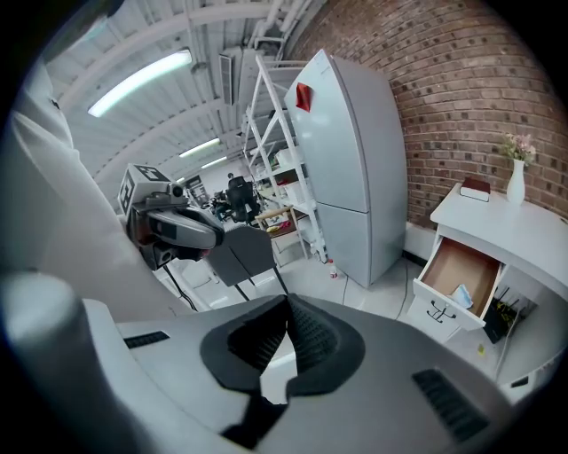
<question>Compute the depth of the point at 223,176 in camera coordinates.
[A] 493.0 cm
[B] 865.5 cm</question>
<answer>A</answer>
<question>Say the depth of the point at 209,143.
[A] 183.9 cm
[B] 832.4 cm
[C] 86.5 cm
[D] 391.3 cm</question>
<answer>D</answer>
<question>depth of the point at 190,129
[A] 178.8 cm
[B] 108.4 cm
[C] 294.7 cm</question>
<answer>C</answer>
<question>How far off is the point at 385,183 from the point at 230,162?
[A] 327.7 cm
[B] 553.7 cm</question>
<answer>B</answer>
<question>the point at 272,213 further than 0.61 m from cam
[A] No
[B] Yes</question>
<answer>B</answer>
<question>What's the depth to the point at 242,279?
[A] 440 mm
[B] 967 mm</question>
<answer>B</answer>
